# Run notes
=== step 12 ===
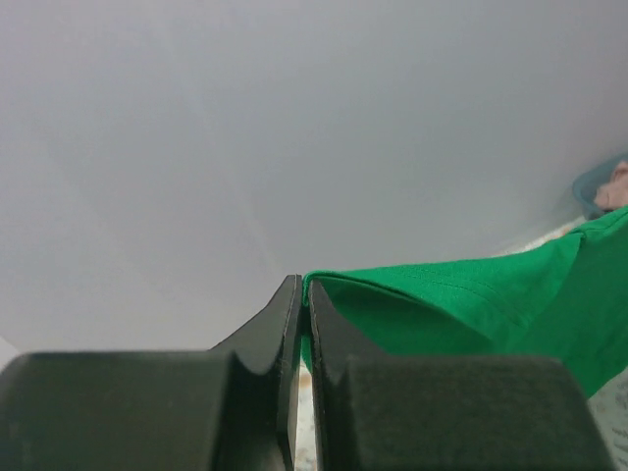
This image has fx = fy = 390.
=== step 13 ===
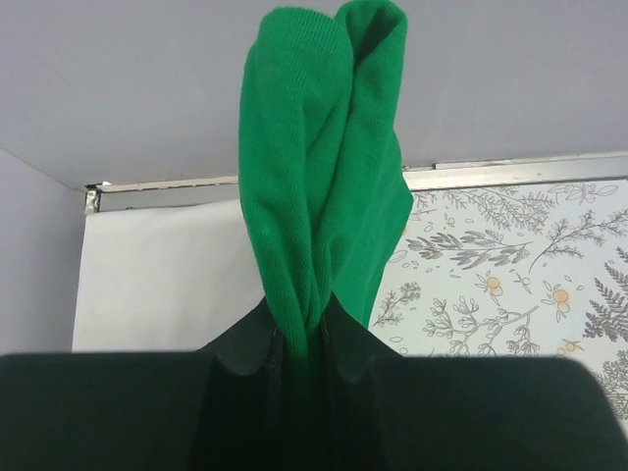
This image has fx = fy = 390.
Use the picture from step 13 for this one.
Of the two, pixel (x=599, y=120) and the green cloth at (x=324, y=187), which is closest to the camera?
The green cloth at (x=324, y=187)
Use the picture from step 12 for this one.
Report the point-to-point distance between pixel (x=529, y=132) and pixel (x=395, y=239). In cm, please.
Approx. 30.9 cm
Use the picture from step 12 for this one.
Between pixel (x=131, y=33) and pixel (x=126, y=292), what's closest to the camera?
Pixel (x=131, y=33)
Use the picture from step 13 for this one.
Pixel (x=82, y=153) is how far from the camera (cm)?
Approx. 34.4 cm
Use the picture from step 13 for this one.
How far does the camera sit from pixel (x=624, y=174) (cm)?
Approx. 36.3 cm
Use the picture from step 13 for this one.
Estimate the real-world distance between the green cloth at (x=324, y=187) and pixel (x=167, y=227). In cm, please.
Approx. 30.3 cm
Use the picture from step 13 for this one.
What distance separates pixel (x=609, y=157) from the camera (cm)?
Approx. 37.1 cm
